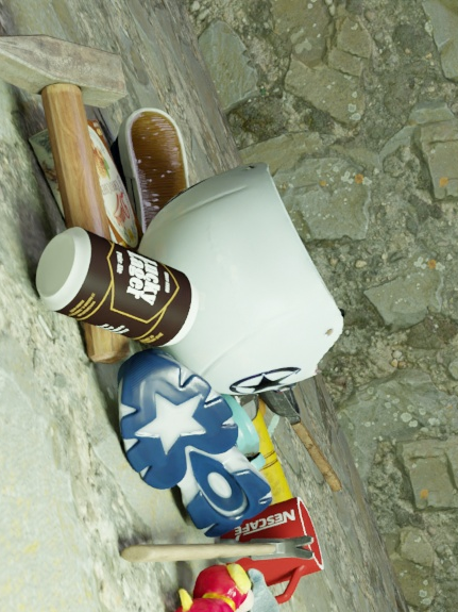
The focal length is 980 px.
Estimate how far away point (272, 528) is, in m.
1.074
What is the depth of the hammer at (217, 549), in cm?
92.3
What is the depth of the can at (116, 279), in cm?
82.6
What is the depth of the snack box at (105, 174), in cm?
100.7
